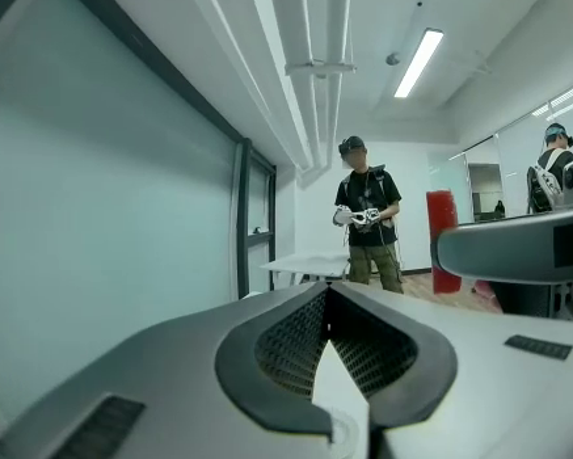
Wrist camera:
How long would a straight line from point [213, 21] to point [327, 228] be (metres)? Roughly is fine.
3.09 metres

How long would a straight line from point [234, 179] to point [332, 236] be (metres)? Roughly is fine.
2.17 metres

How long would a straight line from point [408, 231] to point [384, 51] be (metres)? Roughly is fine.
2.94 metres

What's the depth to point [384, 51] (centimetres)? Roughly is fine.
171 centimetres

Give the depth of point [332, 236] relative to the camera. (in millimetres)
3315 millimetres

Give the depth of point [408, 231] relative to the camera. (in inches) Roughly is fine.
122 inches

